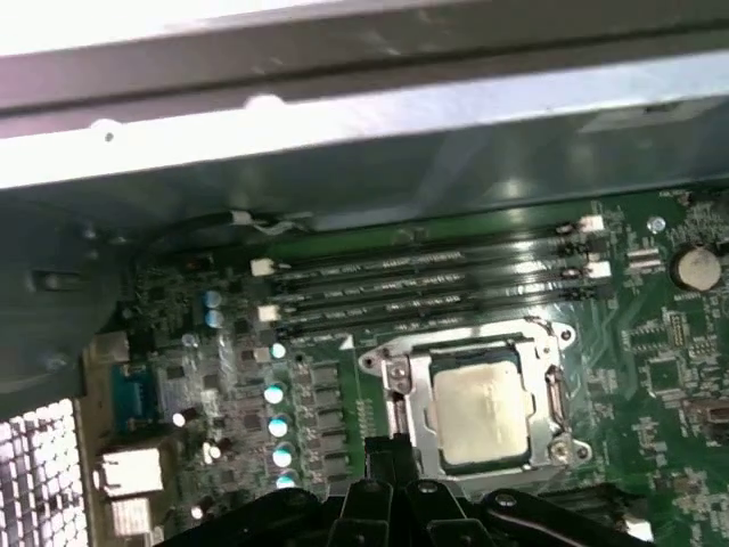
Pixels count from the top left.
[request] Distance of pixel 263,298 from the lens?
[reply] about 19.6 centimetres
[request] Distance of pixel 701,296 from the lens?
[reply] about 21.6 centimetres
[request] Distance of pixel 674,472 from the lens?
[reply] about 21.2 centimetres
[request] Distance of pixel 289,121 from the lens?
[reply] about 6.6 centimetres
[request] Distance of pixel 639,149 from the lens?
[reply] about 14.1 centimetres
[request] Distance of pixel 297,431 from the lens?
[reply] about 21.1 centimetres
